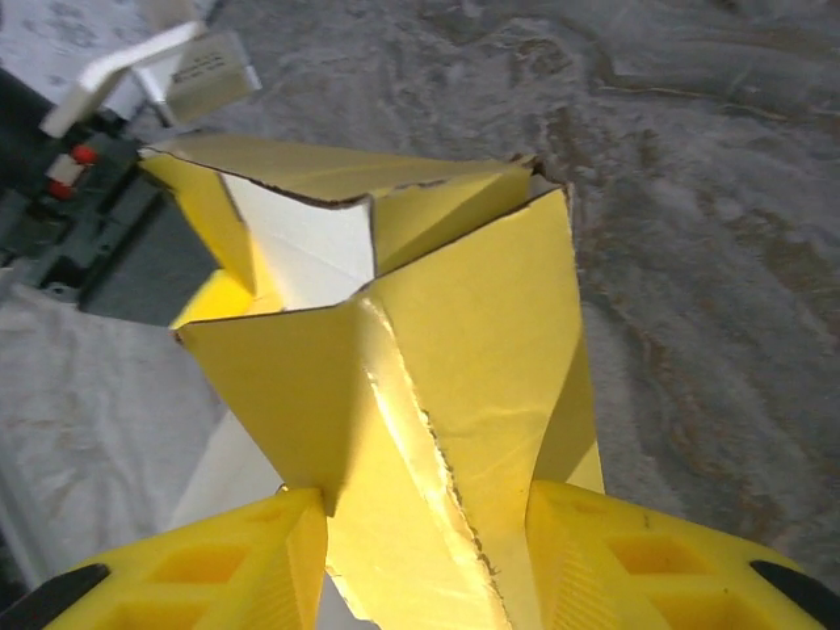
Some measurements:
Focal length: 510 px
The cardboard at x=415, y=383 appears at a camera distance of 7.1cm.
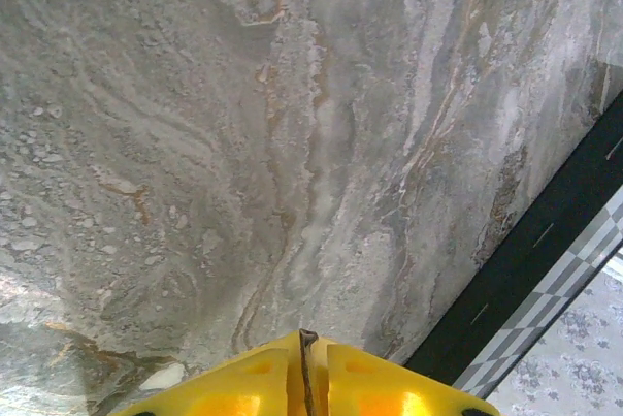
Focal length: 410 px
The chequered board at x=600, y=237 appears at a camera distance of 34.1cm.
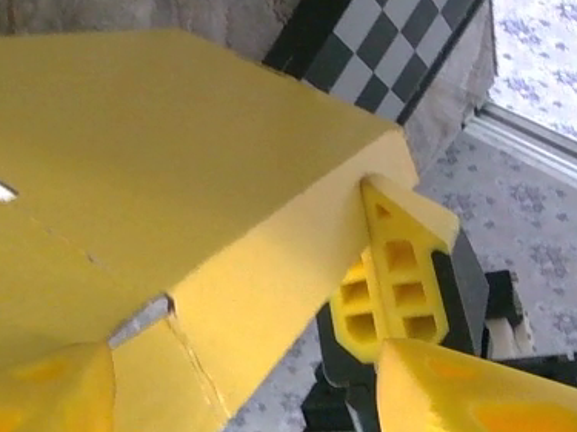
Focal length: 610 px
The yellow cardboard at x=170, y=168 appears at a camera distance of 16.7cm.
